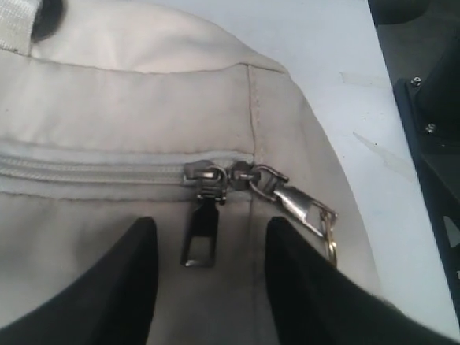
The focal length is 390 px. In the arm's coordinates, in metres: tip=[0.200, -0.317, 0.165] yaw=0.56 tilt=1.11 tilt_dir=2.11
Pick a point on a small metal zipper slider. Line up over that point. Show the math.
Small metal zipper slider: at (210, 178)
Going straight down, the gripper lands at: (212, 245)
Gap right in the picture ≈ -0.001 m
Gap up in the picture ≈ 0.017 m
Picture right, in the arm's axes = (cos(yaw), sin(yaw)) = (cos(0.56), sin(0.56)) = (0.847, 0.531)
Picture up, in the arm's axes = (-sin(yaw), cos(yaw)) = (-0.531, 0.847)
Move = gap right · picture right + gap up · picture up = -0.001 · (0.847, 0.531) + 0.017 · (-0.531, 0.847) = (-0.010, 0.014) m
Target = tip + move = (0.200, -0.317) + (-0.010, 0.014) = (0.190, -0.303) m
Distance to move = √((-0.010)² + 0.014²) = 0.017 m
Already lined up (within 0.02 m)? 0.017 < 0.02, so yes
